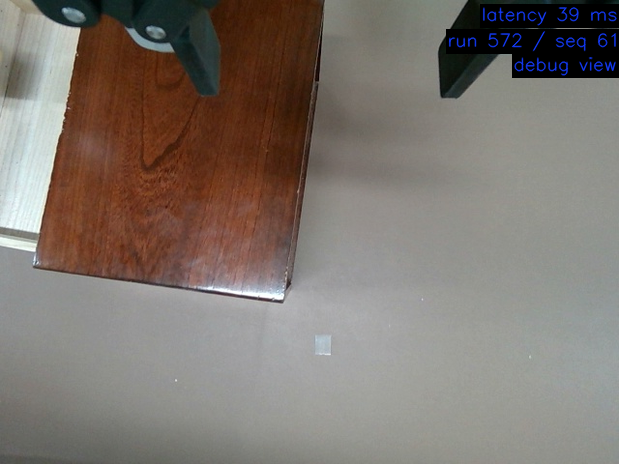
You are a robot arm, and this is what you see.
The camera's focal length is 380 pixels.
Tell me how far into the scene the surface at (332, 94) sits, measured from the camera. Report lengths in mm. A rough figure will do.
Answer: 607 millimetres.
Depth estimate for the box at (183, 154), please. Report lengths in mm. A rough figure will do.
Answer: 385 millimetres.
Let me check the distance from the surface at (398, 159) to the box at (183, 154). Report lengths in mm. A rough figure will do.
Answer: 348 millimetres.
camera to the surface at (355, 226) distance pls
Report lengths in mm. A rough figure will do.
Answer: 587 millimetres.
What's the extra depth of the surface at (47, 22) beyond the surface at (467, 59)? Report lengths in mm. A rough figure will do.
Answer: 377 millimetres.
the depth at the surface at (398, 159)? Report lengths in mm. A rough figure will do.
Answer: 596 millimetres.
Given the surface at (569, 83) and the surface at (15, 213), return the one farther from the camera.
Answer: The surface at (569, 83).
